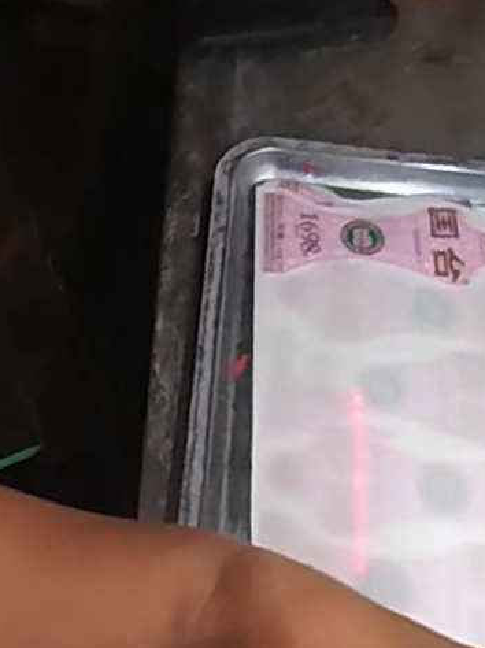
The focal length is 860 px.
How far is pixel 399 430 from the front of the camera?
45.9 cm

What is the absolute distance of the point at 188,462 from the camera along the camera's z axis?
41.4cm

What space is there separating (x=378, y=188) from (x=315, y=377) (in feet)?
0.484

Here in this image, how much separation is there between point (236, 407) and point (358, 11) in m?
0.344

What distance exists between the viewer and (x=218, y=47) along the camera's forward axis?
61.7cm

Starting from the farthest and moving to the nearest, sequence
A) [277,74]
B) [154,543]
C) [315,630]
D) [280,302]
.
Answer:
[277,74], [280,302], [154,543], [315,630]

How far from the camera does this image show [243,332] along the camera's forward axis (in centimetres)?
48.4

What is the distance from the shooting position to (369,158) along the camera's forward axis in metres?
0.558

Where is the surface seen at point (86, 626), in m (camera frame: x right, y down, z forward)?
(-0.050, 0.097, 0.270)

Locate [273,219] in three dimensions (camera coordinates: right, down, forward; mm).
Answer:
(19, -63, 536)

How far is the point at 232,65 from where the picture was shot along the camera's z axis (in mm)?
609

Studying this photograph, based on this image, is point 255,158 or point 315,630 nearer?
point 315,630

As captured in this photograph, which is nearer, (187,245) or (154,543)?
(154,543)

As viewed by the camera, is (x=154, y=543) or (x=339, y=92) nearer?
(x=154, y=543)

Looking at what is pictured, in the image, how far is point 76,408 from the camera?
22.98 inches

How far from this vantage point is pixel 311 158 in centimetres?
55.1

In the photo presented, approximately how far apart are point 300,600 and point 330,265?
0.302m

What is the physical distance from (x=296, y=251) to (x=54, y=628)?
0.985ft

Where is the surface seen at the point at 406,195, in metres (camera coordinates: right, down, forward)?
(0.102, -0.080, 0.553)

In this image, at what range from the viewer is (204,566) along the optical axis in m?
0.259

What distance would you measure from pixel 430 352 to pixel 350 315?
5.0cm

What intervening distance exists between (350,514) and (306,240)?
0.579 feet

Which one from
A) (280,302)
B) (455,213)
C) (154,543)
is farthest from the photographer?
(455,213)
